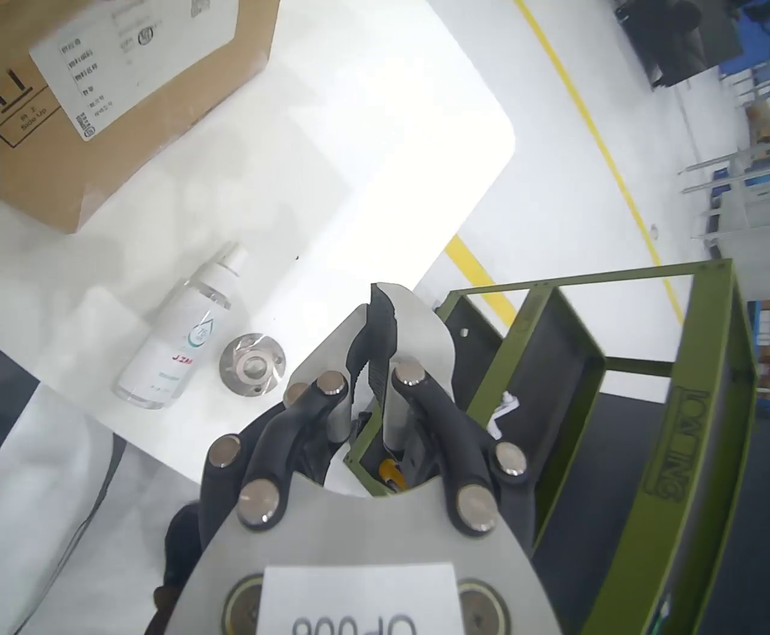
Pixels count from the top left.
<question>How long is the small spray bottle, as best you can tell?</question>
<answer>141 mm</answer>
<question>Determine whether the small spray bottle is narrower than 73 mm. Return a boolean.</question>
<answer>true</answer>
<question>How far away does the round metal flange sit from the point where this was shot?</question>
<answer>253 mm</answer>
<question>Find the distance between the round metal flange near (253, 365) and the small spray bottle near (179, 337).</question>
<answer>63 mm</answer>
